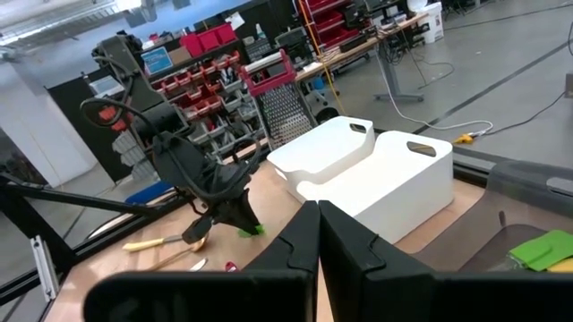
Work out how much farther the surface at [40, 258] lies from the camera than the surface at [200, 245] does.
around 0.09 m
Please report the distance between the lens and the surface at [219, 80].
around 2.32 m
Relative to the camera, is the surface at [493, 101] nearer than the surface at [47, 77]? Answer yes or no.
yes
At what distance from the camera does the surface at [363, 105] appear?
around 3.59 m
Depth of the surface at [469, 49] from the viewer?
around 3.82 m
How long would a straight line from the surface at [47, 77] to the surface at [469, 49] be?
around 5.75 m
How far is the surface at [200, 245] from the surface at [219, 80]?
around 1.98 m
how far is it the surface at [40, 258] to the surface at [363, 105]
around 3.44 m
